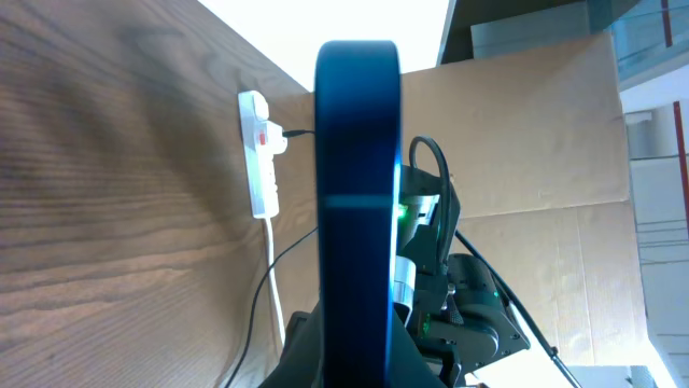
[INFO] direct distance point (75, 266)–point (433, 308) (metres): 0.267
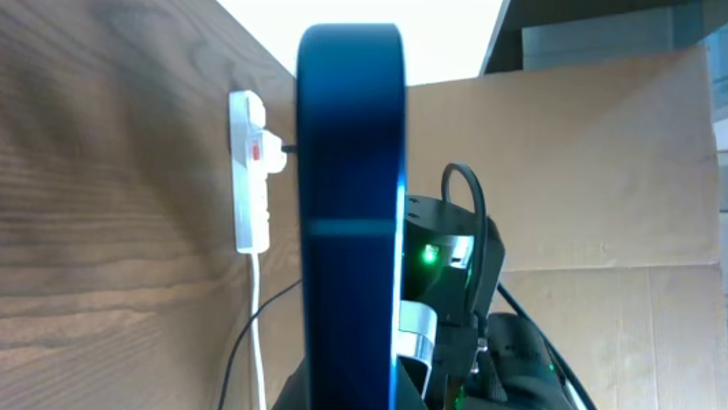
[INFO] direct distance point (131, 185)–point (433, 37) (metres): 0.580
